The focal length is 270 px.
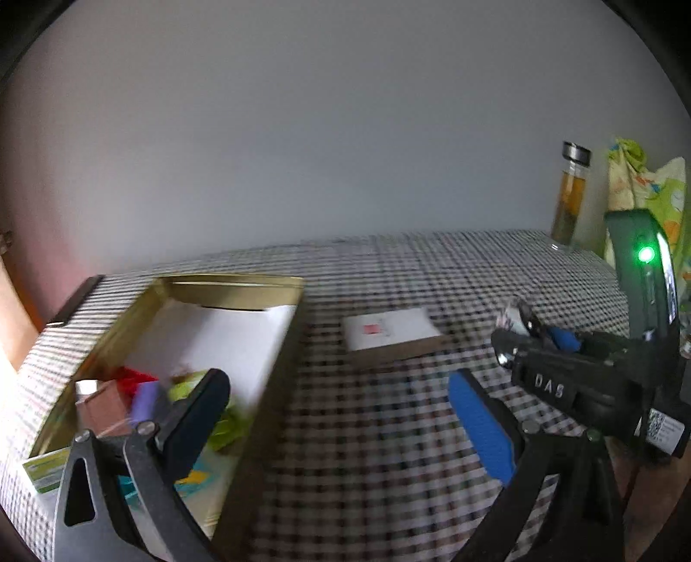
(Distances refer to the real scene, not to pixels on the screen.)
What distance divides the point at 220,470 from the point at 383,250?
34.0 centimetres

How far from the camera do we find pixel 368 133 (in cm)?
33.8

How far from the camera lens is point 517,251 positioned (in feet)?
1.208

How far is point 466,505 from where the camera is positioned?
11.2cm

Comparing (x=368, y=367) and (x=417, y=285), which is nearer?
(x=368, y=367)

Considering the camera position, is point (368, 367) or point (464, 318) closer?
point (368, 367)

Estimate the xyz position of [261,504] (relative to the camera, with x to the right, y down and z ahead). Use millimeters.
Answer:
(-48, 133, 123)

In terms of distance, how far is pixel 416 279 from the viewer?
0.314 m

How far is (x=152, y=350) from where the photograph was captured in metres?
0.225

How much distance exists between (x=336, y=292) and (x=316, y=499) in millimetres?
219

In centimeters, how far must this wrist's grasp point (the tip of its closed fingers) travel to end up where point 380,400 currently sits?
7.9

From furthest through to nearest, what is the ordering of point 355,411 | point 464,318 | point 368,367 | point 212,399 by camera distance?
point 464,318, point 368,367, point 355,411, point 212,399

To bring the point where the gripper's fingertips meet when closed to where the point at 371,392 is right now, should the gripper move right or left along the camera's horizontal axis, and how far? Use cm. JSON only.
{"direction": "right", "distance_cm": 2.6}

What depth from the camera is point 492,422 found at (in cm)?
6.7

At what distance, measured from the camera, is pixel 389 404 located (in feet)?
0.601

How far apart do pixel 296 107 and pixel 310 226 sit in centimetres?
19.6

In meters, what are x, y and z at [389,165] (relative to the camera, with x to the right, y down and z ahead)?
(0.080, -0.200, 0.369)

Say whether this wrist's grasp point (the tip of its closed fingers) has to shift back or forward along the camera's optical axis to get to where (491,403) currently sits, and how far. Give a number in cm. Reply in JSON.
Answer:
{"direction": "back", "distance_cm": 5.6}

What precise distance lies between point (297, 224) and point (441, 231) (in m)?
0.251

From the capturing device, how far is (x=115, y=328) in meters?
0.200

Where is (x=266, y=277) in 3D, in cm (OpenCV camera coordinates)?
(-6.8, -1.6, 24.2)

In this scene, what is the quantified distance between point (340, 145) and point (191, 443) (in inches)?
15.47

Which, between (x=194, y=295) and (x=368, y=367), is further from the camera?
(x=194, y=295)

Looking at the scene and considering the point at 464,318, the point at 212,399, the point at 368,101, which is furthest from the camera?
the point at 368,101

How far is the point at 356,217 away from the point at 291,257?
5.03 inches

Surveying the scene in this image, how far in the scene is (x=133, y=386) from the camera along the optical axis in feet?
0.545

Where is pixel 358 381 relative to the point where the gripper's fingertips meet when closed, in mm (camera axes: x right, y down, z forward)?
(16, 35, 72)
